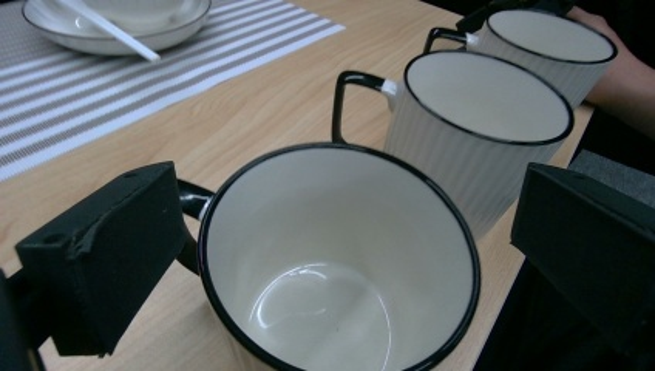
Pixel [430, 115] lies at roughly 6.2 inches from the camera.
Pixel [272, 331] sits 6.8 inches from the camera.
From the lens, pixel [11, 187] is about 9.0 inches away.
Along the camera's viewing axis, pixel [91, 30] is 13.6 inches out.
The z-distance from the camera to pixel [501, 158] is 5.9 inches.
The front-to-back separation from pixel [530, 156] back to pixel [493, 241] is 3.4 inches.
